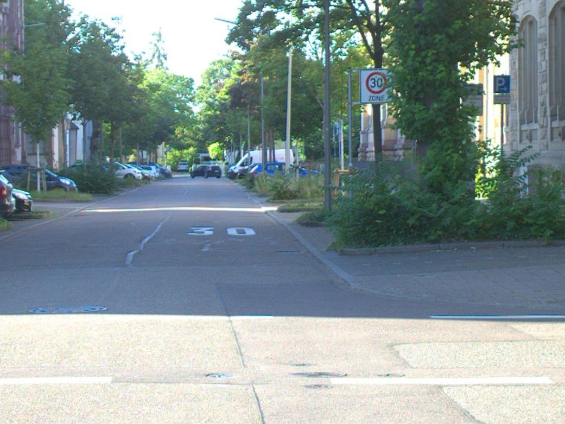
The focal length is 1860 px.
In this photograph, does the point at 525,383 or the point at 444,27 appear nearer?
the point at 525,383

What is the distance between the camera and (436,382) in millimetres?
12668

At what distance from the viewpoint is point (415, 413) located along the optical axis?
11.2 m

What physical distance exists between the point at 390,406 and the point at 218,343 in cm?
387

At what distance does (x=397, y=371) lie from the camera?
1339cm

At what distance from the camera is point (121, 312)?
18315mm

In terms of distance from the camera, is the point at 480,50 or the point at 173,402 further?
the point at 480,50

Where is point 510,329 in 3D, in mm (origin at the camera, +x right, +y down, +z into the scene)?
(2045, 1045, 16665)

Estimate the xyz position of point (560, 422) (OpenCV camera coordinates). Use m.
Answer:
(1.64, 1.23, 10.99)

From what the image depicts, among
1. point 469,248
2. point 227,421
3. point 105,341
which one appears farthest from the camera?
point 469,248

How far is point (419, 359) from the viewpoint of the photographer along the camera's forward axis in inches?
556

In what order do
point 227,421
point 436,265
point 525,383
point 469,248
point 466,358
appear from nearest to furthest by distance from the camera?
point 227,421, point 525,383, point 466,358, point 436,265, point 469,248

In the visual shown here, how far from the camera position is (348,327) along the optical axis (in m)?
16.8

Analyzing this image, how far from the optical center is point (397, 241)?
97.4ft

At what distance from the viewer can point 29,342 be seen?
15.2m

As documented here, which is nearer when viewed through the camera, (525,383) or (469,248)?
(525,383)

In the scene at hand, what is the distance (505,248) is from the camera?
2931 centimetres

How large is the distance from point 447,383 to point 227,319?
526 centimetres

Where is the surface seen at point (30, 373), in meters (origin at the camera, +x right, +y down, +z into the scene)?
(-1.77, 1.12, 13.06)

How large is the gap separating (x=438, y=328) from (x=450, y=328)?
0.11 meters

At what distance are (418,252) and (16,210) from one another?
17.9 metres

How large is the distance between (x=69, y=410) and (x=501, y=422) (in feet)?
8.53

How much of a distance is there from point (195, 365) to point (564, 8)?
1473 inches
